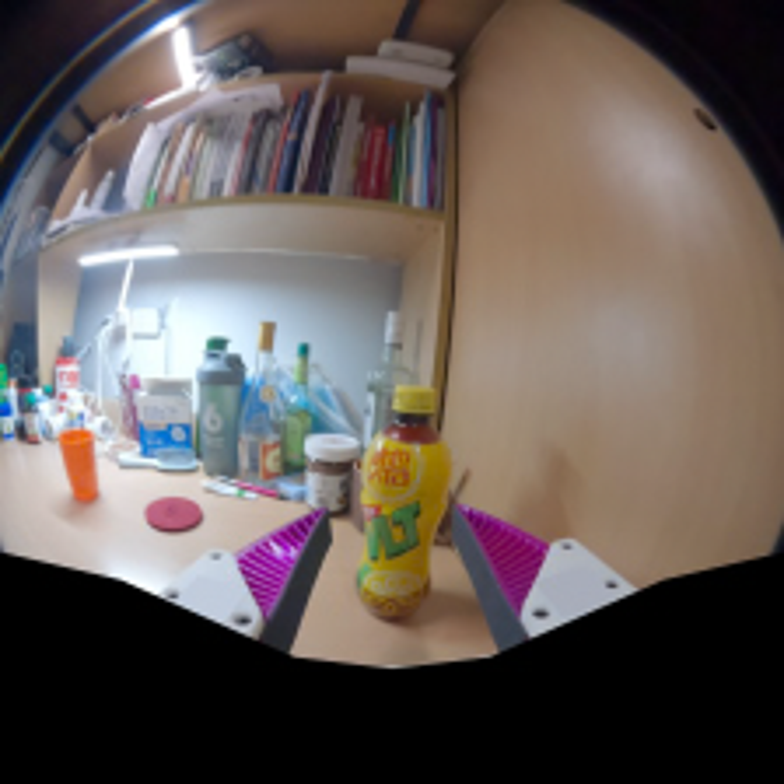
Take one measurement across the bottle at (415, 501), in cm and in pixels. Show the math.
Actual size ≈ 6.3 cm
Edge pixels: (361, 500), (445, 503)
Size in the image = √((445 - 361)² + (503 - 500)²) = 84 px
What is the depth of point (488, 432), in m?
0.329
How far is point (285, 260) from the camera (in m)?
0.730
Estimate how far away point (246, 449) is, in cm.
45.6
